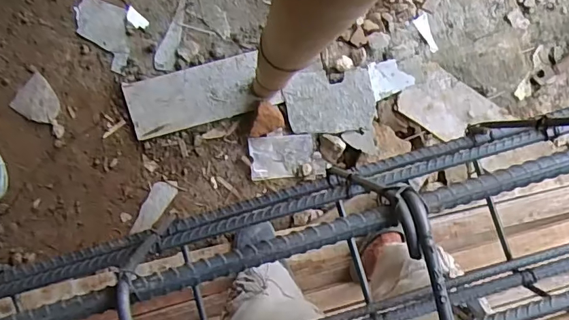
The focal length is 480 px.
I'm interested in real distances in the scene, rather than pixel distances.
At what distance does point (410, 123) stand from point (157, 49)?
716mm

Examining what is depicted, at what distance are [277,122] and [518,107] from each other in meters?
0.672

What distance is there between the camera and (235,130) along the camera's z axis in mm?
1321

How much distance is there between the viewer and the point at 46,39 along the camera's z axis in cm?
128.2

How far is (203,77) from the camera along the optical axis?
4.213 ft

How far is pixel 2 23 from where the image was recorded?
1.266m

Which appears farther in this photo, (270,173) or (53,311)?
(270,173)

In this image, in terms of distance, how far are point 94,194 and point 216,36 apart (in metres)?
0.549

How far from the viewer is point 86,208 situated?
132.4 centimetres

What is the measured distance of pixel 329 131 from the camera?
1307 millimetres

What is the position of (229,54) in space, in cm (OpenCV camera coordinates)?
(-15.2, -29.0, 131.1)

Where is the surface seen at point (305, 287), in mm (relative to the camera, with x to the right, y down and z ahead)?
(54, 333, 1248)

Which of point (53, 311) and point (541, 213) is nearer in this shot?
point (53, 311)

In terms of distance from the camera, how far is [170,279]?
0.868ft

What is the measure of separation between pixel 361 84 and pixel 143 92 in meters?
0.590

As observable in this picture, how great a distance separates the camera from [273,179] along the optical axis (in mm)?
1323

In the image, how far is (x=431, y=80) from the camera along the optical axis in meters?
1.301

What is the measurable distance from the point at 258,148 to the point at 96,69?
48.6 centimetres

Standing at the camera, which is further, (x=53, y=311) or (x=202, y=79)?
(x=202, y=79)

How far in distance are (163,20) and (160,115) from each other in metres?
0.258

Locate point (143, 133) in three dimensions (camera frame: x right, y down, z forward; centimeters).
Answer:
(-38.0, -7.1, 129.4)
